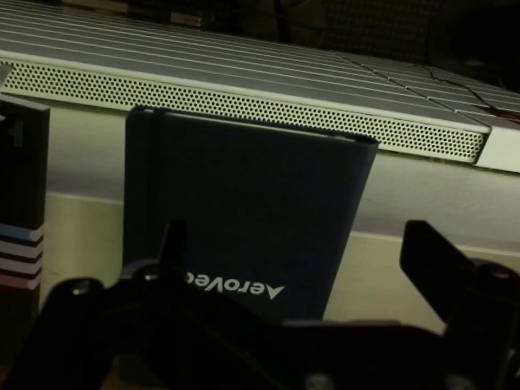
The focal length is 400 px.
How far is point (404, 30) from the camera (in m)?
1.184
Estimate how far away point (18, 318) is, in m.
0.288
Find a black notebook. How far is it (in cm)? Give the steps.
Pixel: (260, 182)
Endpoints: (124, 203), (349, 232)
Span in the image = sqrt((349 - 124)^2 + (232 - 203)^2) = 227 px
Real span: about 13.8 cm
Depth = focal length * real span / span in the image = 400 * 13.8 / 227 = 24.3 cm
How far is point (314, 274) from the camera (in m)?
0.259
